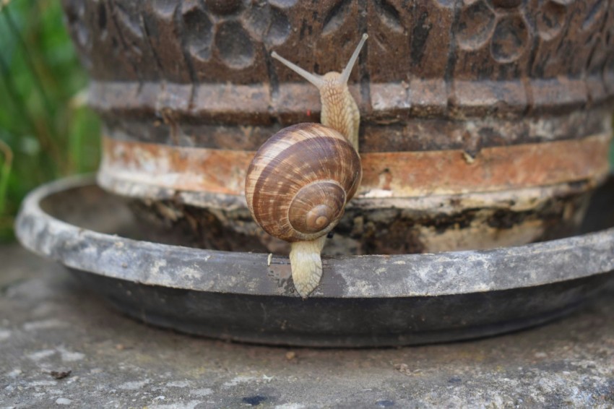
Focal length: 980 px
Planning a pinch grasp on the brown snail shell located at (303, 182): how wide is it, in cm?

3.8

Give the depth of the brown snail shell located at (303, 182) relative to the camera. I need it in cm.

30.5

